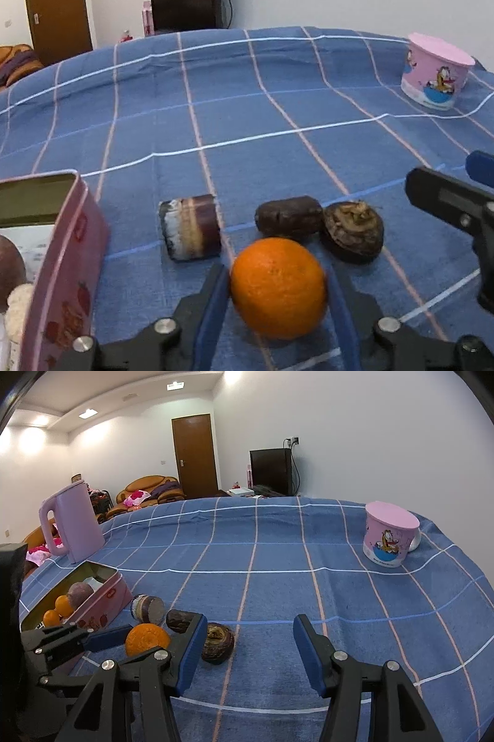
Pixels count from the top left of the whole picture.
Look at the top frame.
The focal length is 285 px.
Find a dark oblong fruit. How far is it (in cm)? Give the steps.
Position in the image: (289, 217)
Opposite edges: (255, 225), (322, 216)
Size in the image = √((322 - 255)² + (225 - 216)²) = 68 px
Physical size ≈ 3.7 cm
Distance from the camera = focal length · physical size / size in the image = 285 · 3.7 / 68 = 15.5 cm
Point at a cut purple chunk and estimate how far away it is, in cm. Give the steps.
Position in the image: (191, 227)
Opposite edges: (184, 198), (195, 260)
Size in the image = √((195 - 184)² + (260 - 198)²) = 63 px
Physical size ≈ 3.3 cm
Distance from the camera = focal length · physical size / size in the image = 285 · 3.3 / 63 = 14.9 cm
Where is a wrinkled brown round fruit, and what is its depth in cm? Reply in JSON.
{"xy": [352, 230], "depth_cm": 15.1}
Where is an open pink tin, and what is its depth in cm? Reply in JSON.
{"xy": [70, 249], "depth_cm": 11.4}
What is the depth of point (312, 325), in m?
0.11
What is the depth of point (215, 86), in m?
0.31
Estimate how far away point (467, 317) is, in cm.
12.7
